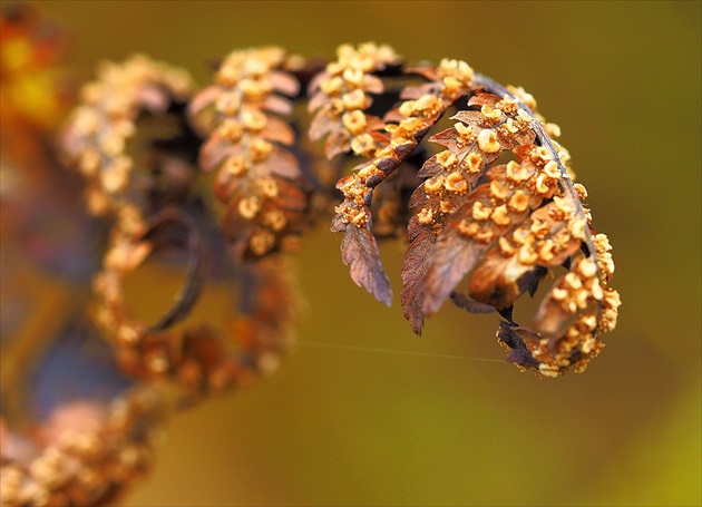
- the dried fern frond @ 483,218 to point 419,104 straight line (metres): 0.020
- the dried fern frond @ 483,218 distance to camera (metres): 0.127
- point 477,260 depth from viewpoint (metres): 0.126
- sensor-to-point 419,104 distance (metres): 0.140
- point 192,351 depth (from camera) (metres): 0.179
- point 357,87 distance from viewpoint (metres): 0.147
